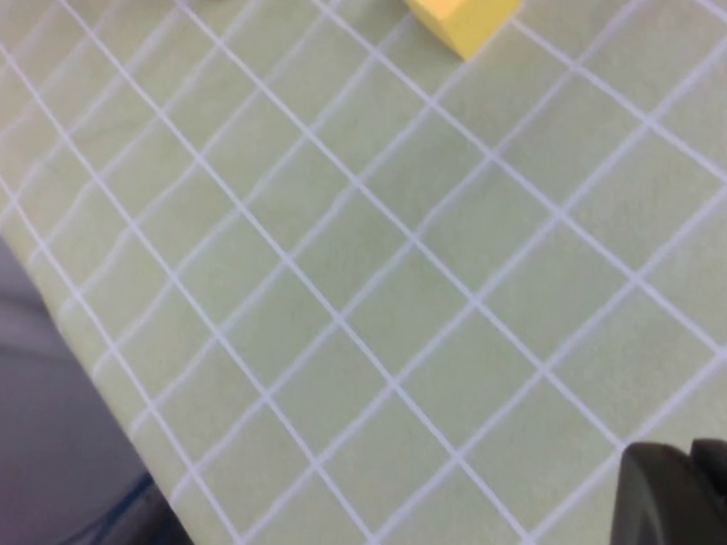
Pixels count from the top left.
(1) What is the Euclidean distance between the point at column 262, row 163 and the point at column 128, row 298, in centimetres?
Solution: 9.9 centimetres
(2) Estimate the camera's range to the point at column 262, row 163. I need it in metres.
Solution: 0.419 metres
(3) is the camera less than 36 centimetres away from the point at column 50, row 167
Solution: No
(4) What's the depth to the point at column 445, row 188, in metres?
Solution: 0.371 metres
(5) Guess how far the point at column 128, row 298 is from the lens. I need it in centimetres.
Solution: 43.2 centimetres
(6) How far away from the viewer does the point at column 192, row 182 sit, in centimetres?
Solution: 43.4 centimetres
